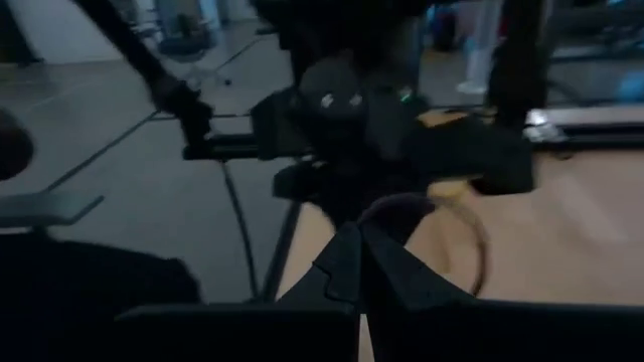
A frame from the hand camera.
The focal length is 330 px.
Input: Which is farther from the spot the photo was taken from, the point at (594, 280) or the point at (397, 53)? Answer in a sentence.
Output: In terms of distance to the camera, between the point at (594, 280) and the point at (397, 53) the larger belongs to the point at (594, 280).
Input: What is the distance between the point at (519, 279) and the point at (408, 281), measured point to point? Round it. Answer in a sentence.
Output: The distance separating the point at (519, 279) and the point at (408, 281) is roughly 37 centimeters.
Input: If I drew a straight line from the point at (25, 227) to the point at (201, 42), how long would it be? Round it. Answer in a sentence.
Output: From the point at (25, 227) to the point at (201, 42) it is 338 centimeters.
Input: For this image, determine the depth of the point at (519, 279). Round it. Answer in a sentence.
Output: From the lens, the point at (519, 279) is about 37 centimeters away.
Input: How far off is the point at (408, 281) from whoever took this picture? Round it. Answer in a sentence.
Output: The point at (408, 281) sits 6 centimeters from the camera.
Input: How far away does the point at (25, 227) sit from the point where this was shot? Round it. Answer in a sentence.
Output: The range from the camera to the point at (25, 227) is 58 centimeters.
